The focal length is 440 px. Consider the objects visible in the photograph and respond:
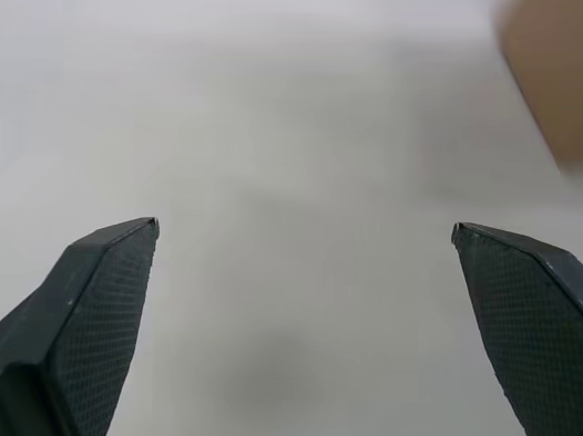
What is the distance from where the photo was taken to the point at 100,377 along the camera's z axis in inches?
2.74

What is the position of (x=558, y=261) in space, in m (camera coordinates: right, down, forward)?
(0.043, 0.007, 0.072)

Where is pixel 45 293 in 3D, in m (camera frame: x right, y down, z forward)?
(-0.036, 0.011, 0.063)

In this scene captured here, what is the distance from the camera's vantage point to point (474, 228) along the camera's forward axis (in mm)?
96

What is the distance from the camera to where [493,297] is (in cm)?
8.7

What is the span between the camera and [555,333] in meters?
0.068

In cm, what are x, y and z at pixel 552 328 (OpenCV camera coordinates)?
(4.1, 1.7, 6.9)

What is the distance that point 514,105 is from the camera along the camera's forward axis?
0.198m

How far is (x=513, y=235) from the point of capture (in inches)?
3.46

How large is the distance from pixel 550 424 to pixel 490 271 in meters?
0.029

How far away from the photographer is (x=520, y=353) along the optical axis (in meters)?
0.077

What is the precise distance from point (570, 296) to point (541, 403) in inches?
0.73

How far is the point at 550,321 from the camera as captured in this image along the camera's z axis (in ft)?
0.229

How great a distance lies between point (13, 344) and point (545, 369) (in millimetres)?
78

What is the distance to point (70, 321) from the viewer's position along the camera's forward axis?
6.0cm
